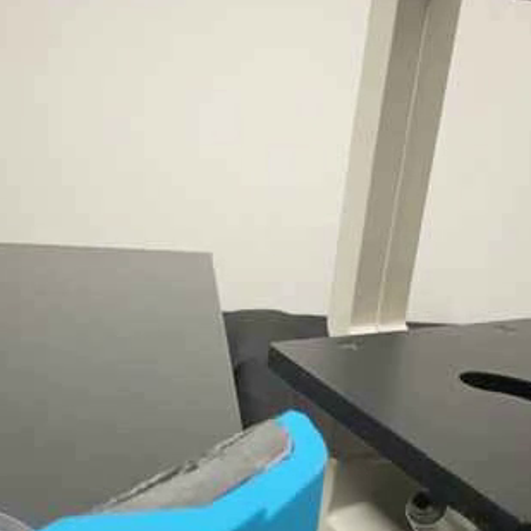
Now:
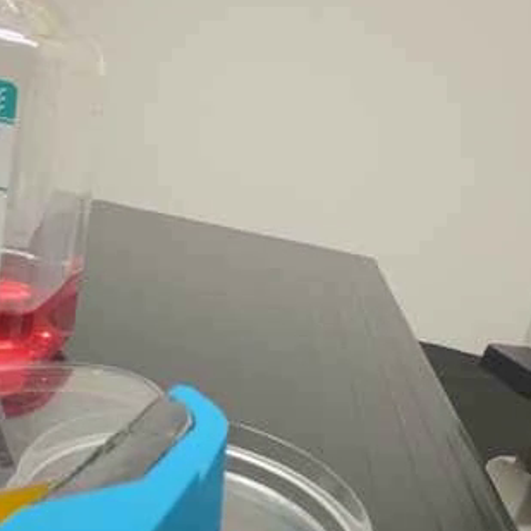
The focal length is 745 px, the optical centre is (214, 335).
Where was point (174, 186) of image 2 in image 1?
[25, 195]
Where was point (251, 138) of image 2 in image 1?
[94, 136]
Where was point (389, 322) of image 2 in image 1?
[201, 324]
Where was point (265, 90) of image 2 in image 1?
[97, 85]
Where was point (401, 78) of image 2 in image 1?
[229, 55]
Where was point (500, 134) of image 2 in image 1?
[334, 98]
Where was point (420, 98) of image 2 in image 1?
[251, 73]
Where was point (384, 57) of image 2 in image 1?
[208, 37]
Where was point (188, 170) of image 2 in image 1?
[36, 178]
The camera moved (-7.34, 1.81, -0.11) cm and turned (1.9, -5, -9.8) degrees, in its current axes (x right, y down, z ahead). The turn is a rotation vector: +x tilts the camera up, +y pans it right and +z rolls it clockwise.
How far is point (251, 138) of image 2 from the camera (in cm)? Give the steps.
Match in image 1: (94, 136)
Lens distortion: small
Without the rotation = (94, 136) rotated by (-1.9, 5, 9.8) degrees = (193, 152)
Shift in x = 193 - 251 = -58 px
Pixels from centre = 193 - 214 = -21 px
Depth = (focal length * move right - pixels from centre * move ahead) / shift = (745 * (-7.34) - (-21) * (-0.11)) / (-58) = (-5468.3 - 2.31) / (-58) = -5470.61 / (-58) = 94.3 cm
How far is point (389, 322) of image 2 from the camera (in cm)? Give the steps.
Match in image 1: (201, 324)
Lens distortion: small
Without the rotation = (201, 324) rotated by (-1.9, 5, 9.8) degrees = (266, 352)
Shift in x = 266 - 389 = -123 px
Pixels from centre = 266 - 214 = 52 px
Depth = (focal length * move right - pixels from centre * move ahead) / shift = (745 * (-7.34) - 52 * (-0.11)) / (-123) = (-5468.3 - (-5.72)) / (-123) = -5462.58 / (-123) = 44.4 cm
